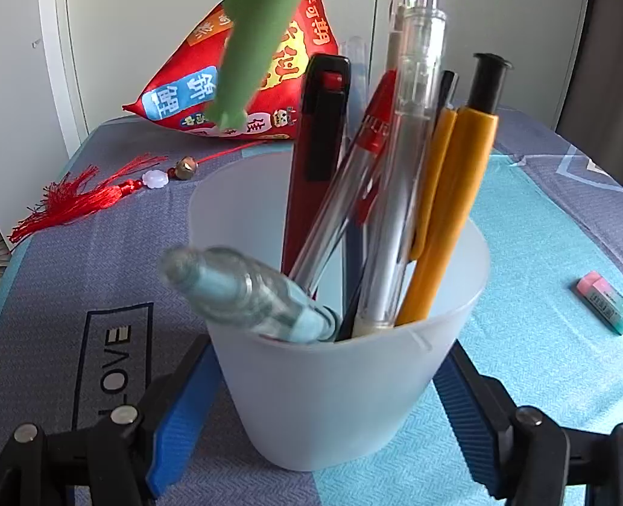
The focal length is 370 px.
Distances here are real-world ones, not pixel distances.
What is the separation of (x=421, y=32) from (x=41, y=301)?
225 mm

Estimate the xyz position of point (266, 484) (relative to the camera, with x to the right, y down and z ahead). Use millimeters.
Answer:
(-18, 86, 118)

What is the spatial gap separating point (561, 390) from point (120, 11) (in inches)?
27.08

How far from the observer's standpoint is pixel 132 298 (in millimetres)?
182

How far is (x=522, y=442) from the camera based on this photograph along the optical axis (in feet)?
0.211

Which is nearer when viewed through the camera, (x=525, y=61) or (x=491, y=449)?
(x=491, y=449)

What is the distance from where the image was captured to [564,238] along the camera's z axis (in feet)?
0.773

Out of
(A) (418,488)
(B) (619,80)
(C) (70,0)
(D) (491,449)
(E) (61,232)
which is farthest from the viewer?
(B) (619,80)

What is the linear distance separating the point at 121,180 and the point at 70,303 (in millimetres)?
130

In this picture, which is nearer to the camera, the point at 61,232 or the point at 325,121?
the point at 325,121

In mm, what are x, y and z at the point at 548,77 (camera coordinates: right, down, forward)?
(550, -412, 663)

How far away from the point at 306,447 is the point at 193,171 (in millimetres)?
229

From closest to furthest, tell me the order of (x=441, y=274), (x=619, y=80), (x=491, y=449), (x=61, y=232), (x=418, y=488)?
1. (x=491, y=449)
2. (x=441, y=274)
3. (x=418, y=488)
4. (x=61, y=232)
5. (x=619, y=80)

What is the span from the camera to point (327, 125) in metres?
0.091

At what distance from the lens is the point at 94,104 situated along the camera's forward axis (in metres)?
0.529

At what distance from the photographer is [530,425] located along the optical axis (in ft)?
0.219

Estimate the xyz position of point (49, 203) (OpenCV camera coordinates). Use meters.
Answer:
(-0.211, -0.038, 0.240)

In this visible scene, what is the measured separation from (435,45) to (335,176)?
0.135 feet

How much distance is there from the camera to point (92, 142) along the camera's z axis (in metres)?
0.331

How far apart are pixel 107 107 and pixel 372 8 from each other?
1.598 ft

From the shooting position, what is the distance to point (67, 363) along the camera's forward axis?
0.147 metres

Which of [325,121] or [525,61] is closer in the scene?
[325,121]

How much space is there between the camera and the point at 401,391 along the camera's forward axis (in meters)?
0.087
